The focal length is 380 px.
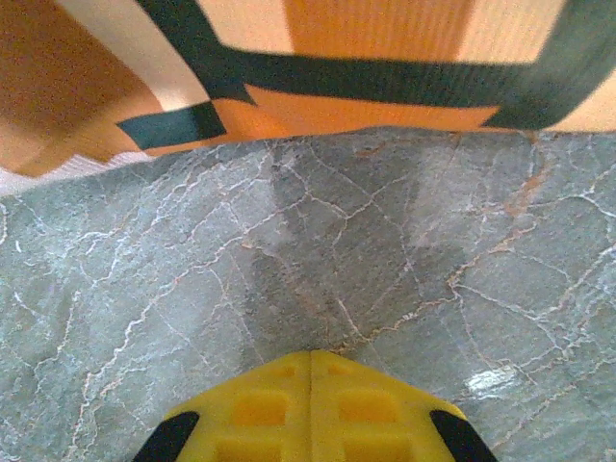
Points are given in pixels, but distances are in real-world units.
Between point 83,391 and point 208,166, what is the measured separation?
0.239ft

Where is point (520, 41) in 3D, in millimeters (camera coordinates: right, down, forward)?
(17, -15, 30)

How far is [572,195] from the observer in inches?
3.15

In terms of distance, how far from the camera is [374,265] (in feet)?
0.29

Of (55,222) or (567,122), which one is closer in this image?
(567,122)

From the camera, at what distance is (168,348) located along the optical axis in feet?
0.32

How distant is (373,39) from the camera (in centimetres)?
3.1

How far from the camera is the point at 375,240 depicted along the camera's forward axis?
86mm

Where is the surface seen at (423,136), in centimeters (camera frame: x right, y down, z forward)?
(2.4, -2.0, 8.1)

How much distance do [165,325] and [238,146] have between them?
5.0cm

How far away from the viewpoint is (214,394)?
0.07 m

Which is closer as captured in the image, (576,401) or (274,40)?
(274,40)

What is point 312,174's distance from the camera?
0.09 metres

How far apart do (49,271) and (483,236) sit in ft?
0.35

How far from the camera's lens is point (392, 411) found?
6.9 cm

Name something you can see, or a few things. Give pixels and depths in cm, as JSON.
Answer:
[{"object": "printed shirt", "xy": [365, 48], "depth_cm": 3.2}]

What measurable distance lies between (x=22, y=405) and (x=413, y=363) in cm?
10.9

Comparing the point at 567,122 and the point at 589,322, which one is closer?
the point at 567,122
